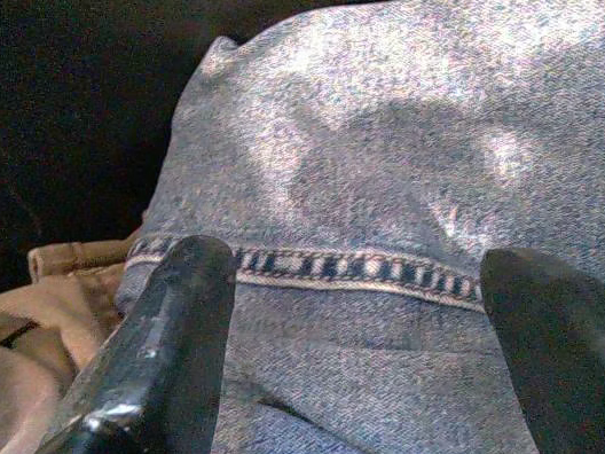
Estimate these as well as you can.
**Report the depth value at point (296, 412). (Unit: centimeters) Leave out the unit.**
11.9

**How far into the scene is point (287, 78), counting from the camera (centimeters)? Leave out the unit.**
15.9

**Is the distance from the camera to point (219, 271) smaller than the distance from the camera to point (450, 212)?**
Yes.

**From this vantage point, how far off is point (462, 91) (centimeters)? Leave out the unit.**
14.0

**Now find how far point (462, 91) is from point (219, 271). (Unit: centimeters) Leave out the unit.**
9.6

